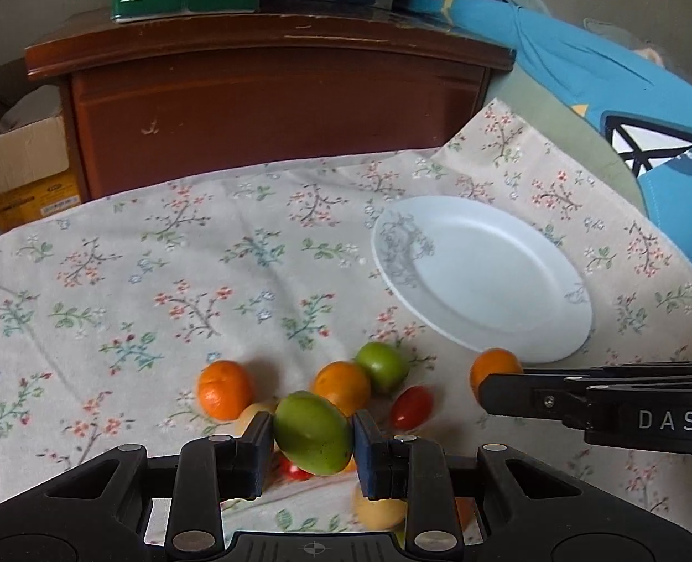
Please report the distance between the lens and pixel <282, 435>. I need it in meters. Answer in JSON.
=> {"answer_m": 0.137}
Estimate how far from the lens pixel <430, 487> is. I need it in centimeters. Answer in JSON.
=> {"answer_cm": 7.6}
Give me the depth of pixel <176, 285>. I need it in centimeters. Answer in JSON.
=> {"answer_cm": 28.4}
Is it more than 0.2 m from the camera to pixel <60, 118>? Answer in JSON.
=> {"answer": true}
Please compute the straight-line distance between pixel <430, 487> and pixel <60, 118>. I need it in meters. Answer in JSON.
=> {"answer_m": 0.493}
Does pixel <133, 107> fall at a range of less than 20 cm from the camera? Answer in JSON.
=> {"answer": false}
